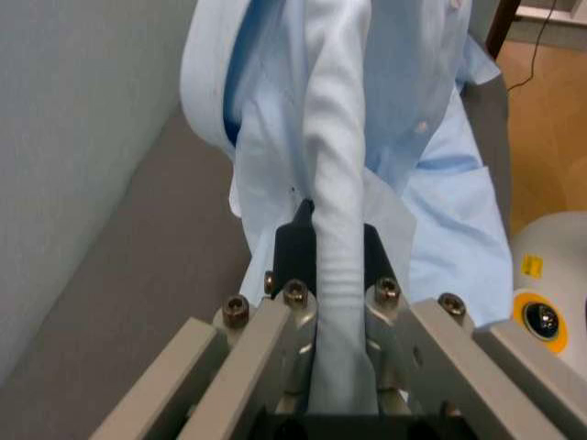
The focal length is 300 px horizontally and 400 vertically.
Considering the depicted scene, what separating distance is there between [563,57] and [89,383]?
1.71m

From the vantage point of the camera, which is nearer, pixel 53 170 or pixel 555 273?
pixel 53 170

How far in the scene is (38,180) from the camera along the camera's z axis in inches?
15.76

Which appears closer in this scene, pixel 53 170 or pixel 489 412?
pixel 489 412

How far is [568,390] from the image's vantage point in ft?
0.20

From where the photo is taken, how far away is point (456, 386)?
67 millimetres

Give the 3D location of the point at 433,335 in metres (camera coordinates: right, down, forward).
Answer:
(0.036, 0.021, 0.074)

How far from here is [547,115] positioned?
1.04m

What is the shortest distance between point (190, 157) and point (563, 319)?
2.293 ft

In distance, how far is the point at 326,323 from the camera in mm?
98

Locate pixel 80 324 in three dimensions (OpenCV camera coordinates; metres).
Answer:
(-0.305, 0.112, 0.426)

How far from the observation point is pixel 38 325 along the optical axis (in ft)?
1.41

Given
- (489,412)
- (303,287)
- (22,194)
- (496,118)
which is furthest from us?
(496,118)

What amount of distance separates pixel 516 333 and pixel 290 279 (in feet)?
0.21

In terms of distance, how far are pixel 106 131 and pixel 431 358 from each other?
1.793 feet

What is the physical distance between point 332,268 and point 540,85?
143.6 centimetres

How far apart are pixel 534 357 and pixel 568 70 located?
1.56m

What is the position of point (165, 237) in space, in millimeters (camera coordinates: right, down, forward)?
(-201, 20, 476)

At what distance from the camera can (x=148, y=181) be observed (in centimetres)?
53.2

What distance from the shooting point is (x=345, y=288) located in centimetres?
9.9

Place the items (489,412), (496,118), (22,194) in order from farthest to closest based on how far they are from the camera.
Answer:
1. (496,118)
2. (22,194)
3. (489,412)

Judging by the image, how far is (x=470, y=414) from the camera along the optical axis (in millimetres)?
63

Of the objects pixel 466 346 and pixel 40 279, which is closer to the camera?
pixel 466 346
